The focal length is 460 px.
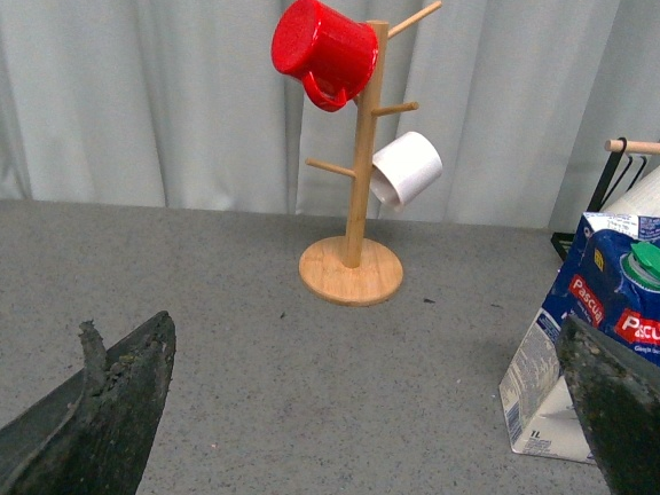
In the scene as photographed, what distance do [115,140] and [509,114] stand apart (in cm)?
54.1

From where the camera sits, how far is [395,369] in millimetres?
460

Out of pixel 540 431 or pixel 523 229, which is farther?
pixel 523 229

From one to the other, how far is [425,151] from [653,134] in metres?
0.372

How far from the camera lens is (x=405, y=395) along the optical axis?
1.421 feet

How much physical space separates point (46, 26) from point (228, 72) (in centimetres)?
22.4

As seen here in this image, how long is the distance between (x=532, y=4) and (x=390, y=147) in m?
0.251

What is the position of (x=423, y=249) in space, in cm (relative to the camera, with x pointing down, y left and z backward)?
(0.2, -13.1, -64.6)

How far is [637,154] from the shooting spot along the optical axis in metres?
0.542

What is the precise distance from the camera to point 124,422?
7.7 centimetres

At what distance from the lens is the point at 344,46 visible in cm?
38.2

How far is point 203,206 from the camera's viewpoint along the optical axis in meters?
0.699

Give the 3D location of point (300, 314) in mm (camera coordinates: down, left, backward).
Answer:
(75, 33, -516)

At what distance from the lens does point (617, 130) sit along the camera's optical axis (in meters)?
0.648

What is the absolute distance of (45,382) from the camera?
414mm

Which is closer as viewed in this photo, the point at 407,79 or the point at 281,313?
the point at 281,313

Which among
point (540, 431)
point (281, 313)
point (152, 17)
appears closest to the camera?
point (540, 431)

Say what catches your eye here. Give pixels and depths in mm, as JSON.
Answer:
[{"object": "red mug", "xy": [323, 44], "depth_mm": 370}]
